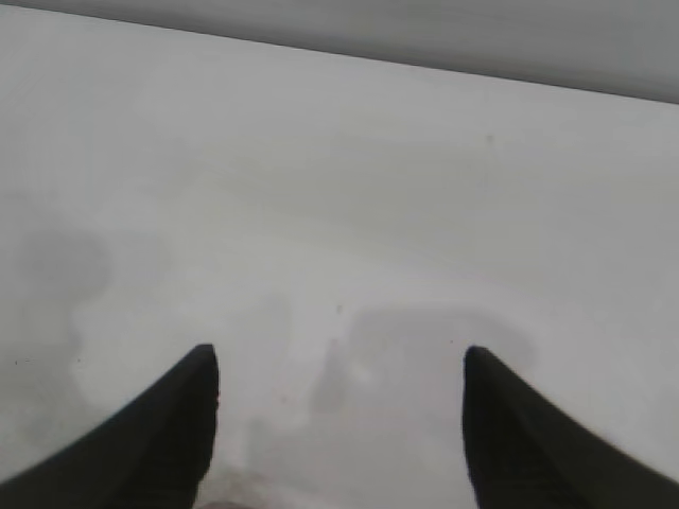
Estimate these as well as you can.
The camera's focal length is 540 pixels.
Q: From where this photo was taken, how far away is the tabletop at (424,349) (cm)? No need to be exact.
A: 27 centimeters
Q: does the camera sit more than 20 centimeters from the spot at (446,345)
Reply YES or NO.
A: YES
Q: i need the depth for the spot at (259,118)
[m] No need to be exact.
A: 0.34 meters
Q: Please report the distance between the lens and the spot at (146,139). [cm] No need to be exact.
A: 35 centimeters
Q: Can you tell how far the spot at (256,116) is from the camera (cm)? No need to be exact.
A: 34 centimeters
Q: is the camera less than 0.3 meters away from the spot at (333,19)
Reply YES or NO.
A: NO
